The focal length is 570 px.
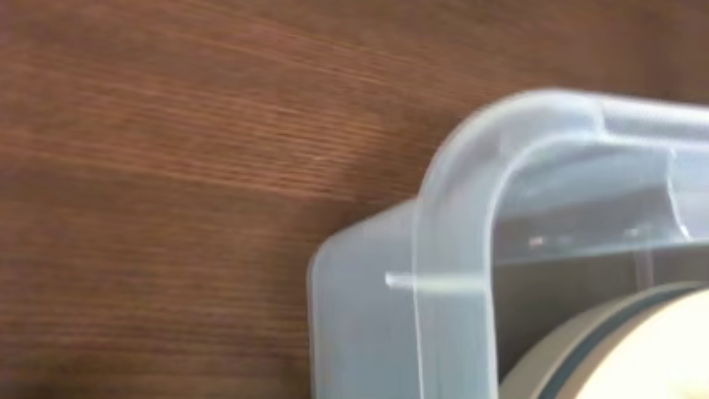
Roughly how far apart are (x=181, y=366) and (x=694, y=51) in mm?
305

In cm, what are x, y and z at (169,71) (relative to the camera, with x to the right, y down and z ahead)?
(-6.5, -4.5, 20.8)

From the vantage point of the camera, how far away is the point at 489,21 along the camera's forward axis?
258mm

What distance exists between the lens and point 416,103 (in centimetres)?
24.1

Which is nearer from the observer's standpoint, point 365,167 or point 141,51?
point 141,51

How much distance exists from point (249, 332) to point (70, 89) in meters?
0.10

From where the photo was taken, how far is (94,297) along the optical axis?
0.630 feet

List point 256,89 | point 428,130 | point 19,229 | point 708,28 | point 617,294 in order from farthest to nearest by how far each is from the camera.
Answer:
1. point 708,28
2. point 617,294
3. point 428,130
4. point 256,89
5. point 19,229

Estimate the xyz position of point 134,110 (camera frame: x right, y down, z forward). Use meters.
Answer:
(-0.076, -0.031, 0.203)

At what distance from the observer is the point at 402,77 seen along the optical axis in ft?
0.79

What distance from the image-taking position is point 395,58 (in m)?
0.24

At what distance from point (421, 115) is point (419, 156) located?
18 mm

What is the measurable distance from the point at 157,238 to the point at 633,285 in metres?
0.22

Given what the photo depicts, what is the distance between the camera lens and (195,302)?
20.2cm

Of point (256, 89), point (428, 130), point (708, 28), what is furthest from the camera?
point (708, 28)

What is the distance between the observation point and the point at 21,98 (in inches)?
7.55

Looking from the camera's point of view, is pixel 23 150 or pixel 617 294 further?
pixel 617 294

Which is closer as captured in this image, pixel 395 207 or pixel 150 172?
pixel 150 172

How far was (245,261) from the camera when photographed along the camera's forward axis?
0.689 ft

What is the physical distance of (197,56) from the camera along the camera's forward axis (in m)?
0.21

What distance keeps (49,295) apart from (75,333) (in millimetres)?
15

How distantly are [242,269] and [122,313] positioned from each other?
0.139ft

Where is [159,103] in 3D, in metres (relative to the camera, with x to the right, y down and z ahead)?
(-0.069, -0.034, 0.206)
